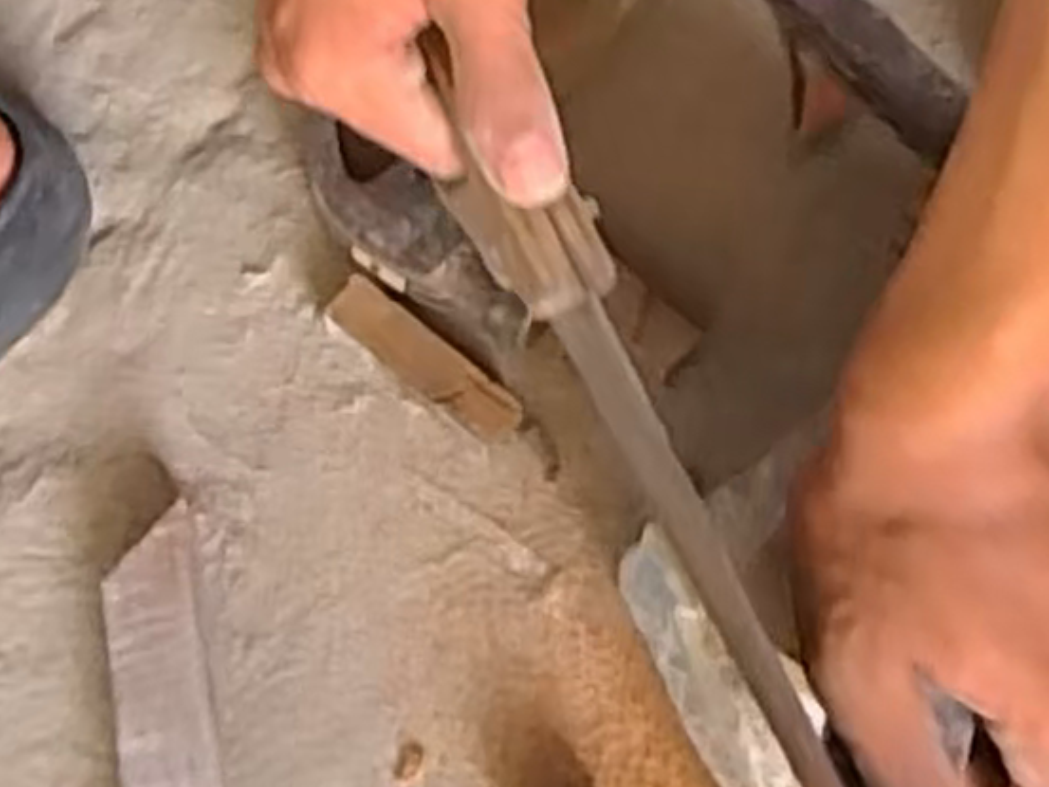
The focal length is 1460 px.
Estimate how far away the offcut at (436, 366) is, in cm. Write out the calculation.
Edge pixels: (336, 290), (512, 436)
Actual size ≈ 8.2 cm
Size in pixels = √((512 − 336)² + (436 − 290)²) = 229 px
Depth = focal length × actual size ÷ size in pixels = 1460 × 8.2 ÷ 229 = 52.3 cm
